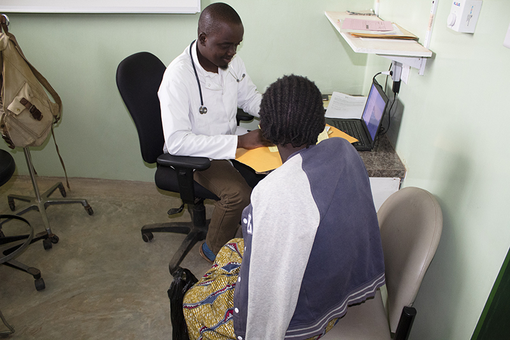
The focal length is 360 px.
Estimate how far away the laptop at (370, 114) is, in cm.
171.9
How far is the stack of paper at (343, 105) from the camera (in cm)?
202.1
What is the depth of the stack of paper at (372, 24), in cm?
153.1
